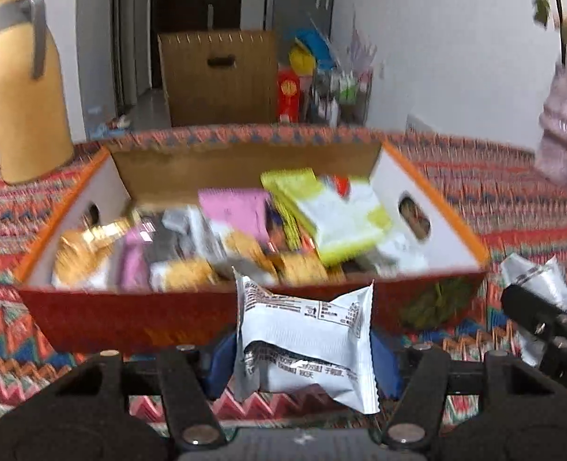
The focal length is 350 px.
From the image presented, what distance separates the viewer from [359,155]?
0.40 meters

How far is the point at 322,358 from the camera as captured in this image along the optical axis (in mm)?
131

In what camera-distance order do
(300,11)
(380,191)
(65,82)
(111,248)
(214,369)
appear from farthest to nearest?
(300,11) → (65,82) → (380,191) → (111,248) → (214,369)

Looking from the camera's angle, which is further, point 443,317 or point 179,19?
point 179,19

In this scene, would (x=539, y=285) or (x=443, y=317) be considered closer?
(x=539, y=285)

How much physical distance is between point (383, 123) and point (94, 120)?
231.7 cm

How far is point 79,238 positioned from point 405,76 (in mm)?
1640

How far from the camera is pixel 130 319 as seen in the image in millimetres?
199

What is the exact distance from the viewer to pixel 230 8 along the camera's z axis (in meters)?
3.92

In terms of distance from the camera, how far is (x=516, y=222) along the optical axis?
0.40 meters

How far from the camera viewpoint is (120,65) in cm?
314.8

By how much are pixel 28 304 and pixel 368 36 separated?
222.3 centimetres

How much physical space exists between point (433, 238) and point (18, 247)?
1.424 feet

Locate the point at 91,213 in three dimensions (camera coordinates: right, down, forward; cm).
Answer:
(-18.3, -1.8, 29.8)

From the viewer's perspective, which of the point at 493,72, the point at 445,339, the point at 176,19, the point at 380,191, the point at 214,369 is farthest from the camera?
the point at 176,19

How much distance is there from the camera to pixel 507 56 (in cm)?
81.8

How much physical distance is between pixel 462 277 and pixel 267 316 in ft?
0.48

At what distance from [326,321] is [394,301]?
9.4cm

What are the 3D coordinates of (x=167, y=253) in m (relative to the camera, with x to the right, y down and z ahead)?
(-0.097, 0.019, 0.284)

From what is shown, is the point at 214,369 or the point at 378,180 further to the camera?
the point at 378,180

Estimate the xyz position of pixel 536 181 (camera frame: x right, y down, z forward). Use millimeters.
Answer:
(480, -100, 540)

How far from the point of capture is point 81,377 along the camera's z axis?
0.257 ft

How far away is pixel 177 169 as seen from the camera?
38.7cm
